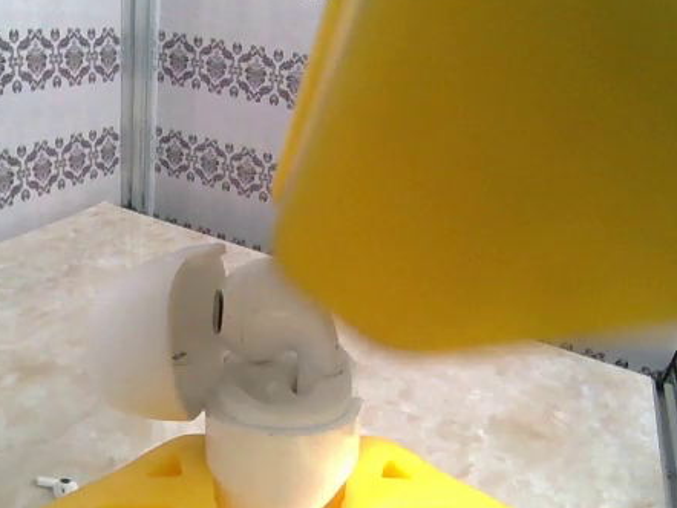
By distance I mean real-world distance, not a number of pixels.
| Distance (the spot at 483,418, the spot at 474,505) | 18.8in |
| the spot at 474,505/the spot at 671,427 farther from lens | the spot at 671,427 |
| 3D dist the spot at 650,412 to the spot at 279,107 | 20.8in |
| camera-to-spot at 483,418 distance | 20.7in |
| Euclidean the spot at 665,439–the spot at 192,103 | 26.3in |
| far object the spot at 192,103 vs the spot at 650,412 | the spot at 192,103 |
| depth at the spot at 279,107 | 30.4in |
